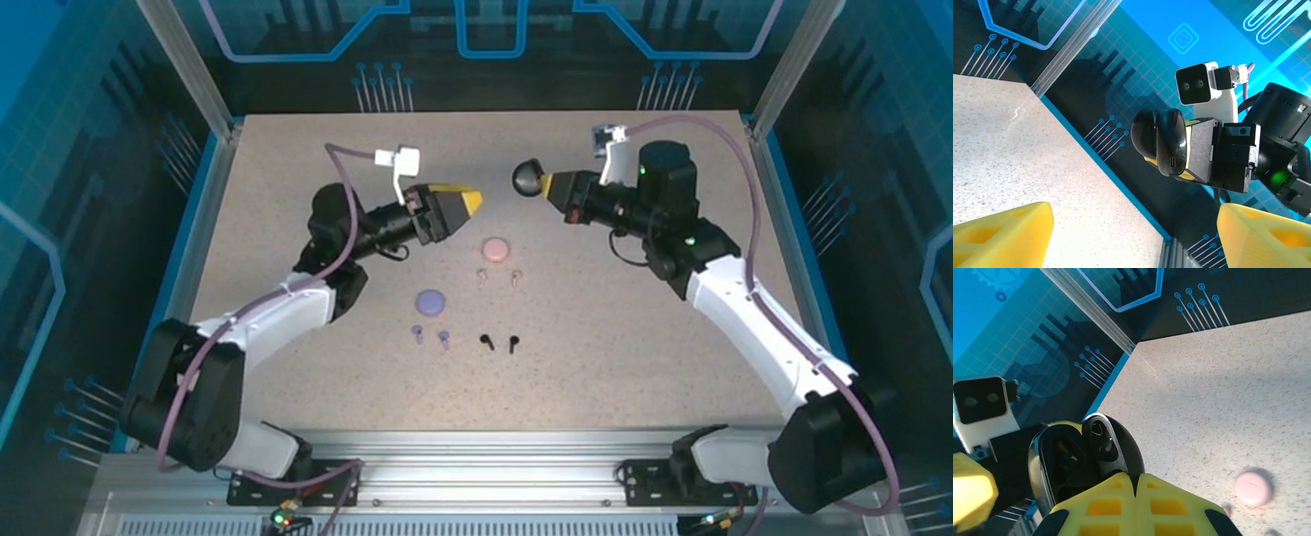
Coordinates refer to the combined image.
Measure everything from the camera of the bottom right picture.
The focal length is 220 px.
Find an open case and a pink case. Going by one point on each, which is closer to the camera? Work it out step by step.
Open case: pixel (1087, 452), depth ≈ 9.7 cm
Pink case: pixel (1253, 488), depth ≈ 30.9 cm
Depths: 9.7 < 30.9
Closer to the camera: open case
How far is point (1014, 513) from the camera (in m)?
0.719
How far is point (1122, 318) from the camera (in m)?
0.784
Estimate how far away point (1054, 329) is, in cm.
73.6
